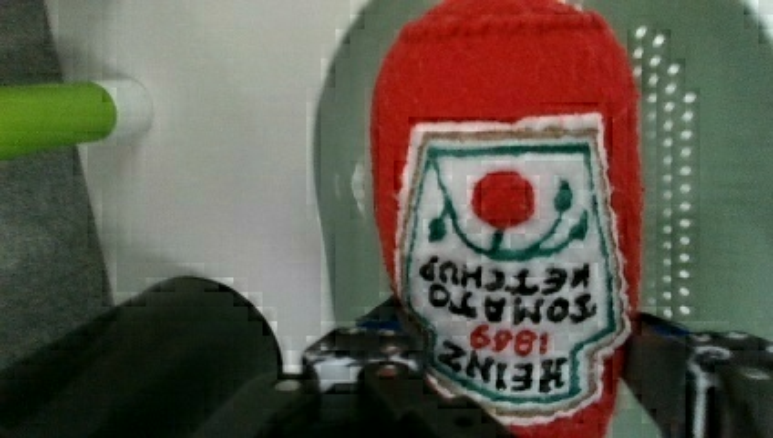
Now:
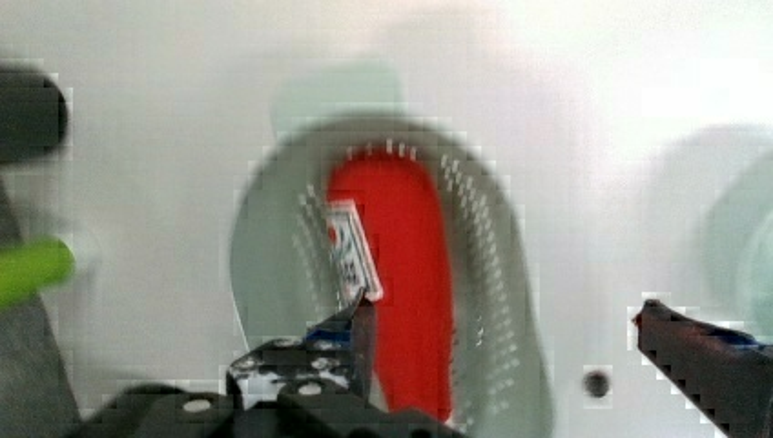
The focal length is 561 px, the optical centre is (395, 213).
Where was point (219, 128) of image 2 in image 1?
out of view
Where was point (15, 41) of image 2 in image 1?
out of view
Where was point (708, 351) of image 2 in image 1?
on the gripper
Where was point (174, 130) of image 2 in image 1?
out of view
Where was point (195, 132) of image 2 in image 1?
out of view
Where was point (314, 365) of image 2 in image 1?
on the gripper
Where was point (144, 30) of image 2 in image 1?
out of view
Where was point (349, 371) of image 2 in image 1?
on the gripper
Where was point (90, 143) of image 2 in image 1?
out of view
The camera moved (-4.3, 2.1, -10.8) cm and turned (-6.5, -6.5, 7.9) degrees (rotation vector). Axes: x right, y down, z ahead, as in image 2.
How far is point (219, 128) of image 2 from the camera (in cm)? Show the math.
In image 1: out of view, so can't triangulate
Depth ≈ 35.2 cm
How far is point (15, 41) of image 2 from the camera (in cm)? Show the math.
In image 1: out of view, so can't triangulate
Depth ≈ 33.9 cm
